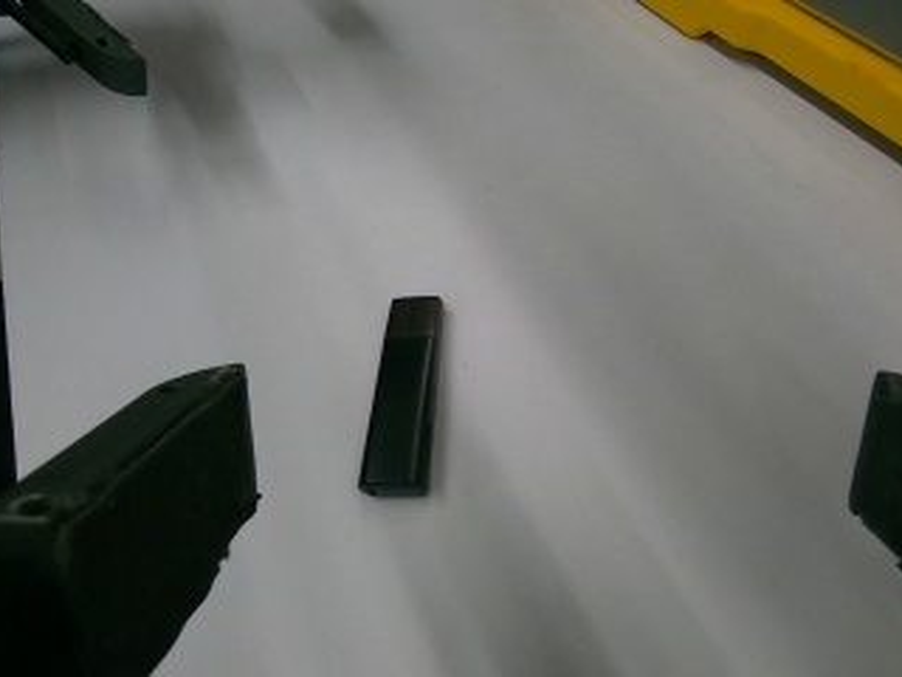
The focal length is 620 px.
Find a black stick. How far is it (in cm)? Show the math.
Position in the image: (404, 396)
Endpoints: (377, 394), (436, 398)
Apparent size = √((436 - 377)² + (398 - 394)²) = 59 px
Real size ≈ 1.7 cm
Distance from the camera = focal length · real size / apparent size = 620 · 1.7 / 59 = 17.9 cm
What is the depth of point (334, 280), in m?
0.207
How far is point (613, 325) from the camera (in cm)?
18.1
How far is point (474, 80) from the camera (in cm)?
25.7
